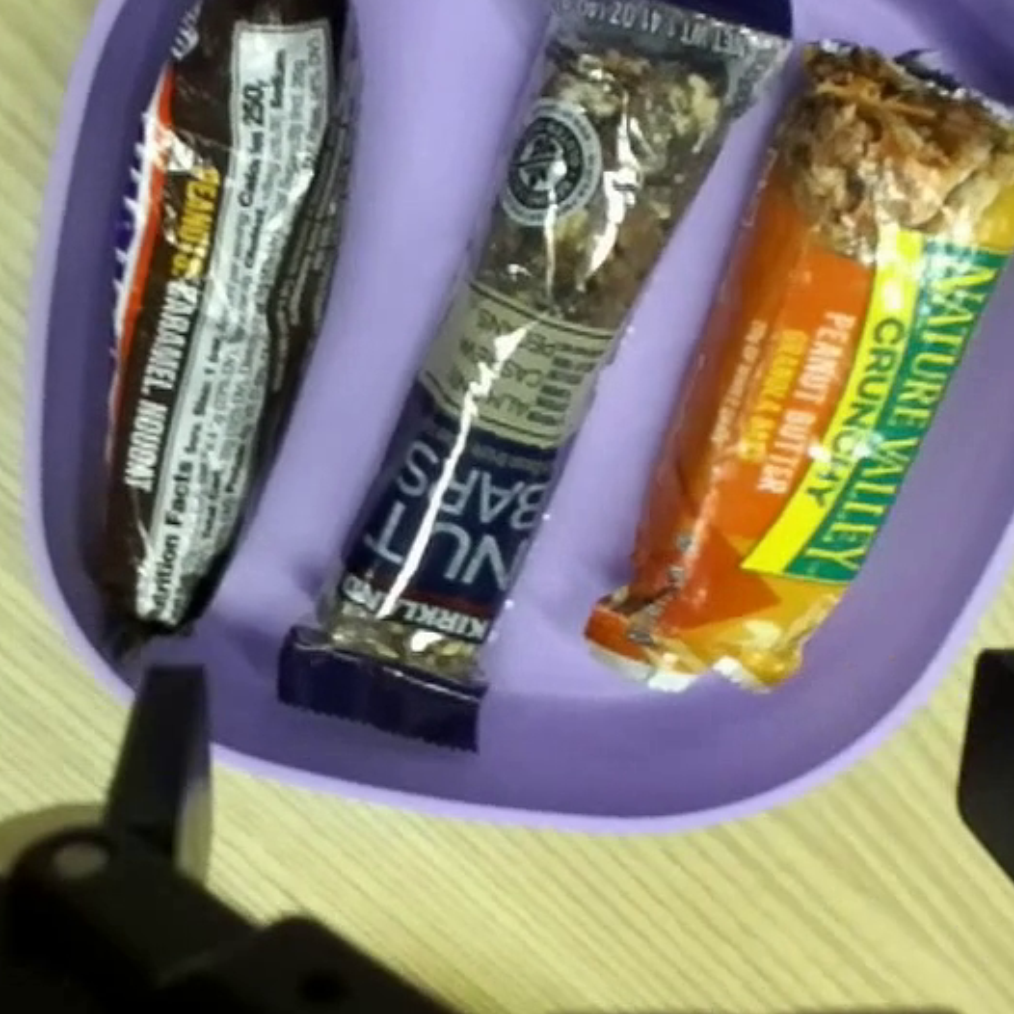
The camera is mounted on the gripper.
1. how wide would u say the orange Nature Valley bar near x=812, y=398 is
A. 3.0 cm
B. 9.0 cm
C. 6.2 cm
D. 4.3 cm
D
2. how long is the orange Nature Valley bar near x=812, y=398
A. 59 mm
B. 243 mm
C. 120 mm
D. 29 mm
C
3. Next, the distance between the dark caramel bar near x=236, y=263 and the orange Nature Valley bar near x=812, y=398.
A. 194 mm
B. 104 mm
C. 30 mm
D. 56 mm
B
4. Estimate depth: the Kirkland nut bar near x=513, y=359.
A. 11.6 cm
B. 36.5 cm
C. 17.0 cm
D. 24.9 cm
D
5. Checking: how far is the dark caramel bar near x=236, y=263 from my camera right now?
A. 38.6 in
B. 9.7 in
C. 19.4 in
B
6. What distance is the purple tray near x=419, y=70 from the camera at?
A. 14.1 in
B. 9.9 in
B
